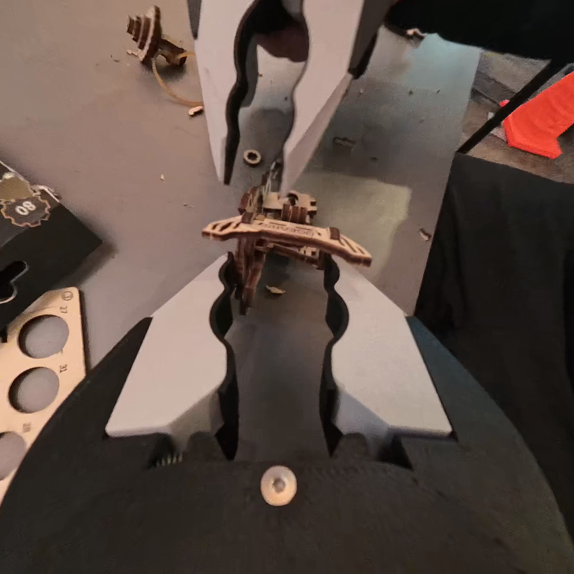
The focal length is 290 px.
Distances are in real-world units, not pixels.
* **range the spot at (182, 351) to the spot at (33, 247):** 11 cm
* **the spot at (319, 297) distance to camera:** 18 cm
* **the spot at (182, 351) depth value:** 8 cm
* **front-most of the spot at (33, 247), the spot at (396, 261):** the spot at (33, 247)
